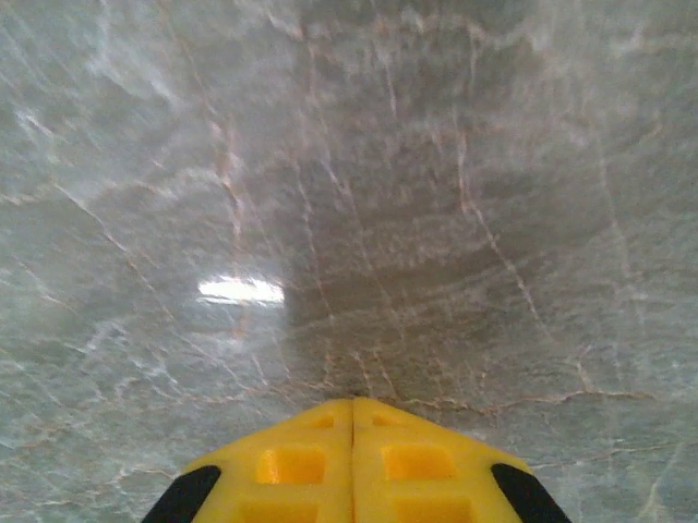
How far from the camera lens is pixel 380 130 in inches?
2.57

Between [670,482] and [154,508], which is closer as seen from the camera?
[154,508]

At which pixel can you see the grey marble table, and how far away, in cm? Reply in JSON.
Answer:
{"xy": [327, 163], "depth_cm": 6.9}

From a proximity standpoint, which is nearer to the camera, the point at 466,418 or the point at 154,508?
the point at 154,508

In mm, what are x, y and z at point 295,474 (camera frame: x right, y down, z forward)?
(-10, 37, 73)

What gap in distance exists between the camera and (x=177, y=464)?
0.358 ft

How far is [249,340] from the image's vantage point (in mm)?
87

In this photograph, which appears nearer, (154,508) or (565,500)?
(154,508)

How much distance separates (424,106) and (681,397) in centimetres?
7.5

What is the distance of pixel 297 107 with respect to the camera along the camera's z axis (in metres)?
0.065

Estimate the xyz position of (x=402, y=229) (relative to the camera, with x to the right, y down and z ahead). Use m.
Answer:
(0.008, -0.005, 0.072)

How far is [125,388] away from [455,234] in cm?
8.2

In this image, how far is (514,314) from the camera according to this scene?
0.077m

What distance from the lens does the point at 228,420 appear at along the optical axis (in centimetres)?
9.9

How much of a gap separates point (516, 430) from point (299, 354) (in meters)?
0.049

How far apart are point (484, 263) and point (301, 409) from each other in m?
0.052

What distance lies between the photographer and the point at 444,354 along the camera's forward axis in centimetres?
8.3

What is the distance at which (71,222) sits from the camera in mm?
79
